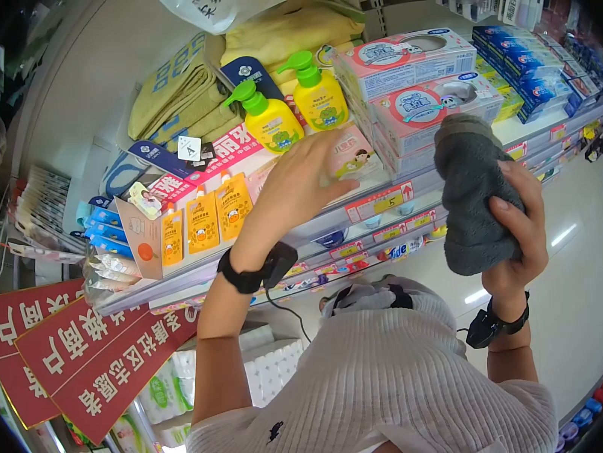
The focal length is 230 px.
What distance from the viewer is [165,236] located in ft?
1.431

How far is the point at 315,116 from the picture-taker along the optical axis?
316 mm

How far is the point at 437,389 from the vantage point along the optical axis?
6.02 inches

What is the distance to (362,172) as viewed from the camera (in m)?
0.306

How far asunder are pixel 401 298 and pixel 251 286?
0.925 ft

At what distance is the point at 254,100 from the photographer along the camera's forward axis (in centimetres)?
26.5

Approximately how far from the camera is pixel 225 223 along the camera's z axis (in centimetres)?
38.1

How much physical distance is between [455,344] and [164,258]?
21.94 inches

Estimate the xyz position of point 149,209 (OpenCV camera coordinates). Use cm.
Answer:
(-32.1, -3.7, 41.3)

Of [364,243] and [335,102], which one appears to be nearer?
[335,102]

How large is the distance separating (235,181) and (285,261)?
0.184 meters

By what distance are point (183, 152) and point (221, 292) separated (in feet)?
0.742

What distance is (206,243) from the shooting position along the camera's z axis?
392mm

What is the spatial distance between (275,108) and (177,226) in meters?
0.306

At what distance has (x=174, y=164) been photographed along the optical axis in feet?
1.185

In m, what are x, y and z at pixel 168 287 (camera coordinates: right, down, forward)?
(-0.291, 0.133, 0.438)

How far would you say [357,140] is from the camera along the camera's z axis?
1.044 ft

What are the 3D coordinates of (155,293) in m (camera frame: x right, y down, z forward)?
(-0.353, 0.161, 0.462)

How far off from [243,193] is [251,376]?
84.2 centimetres
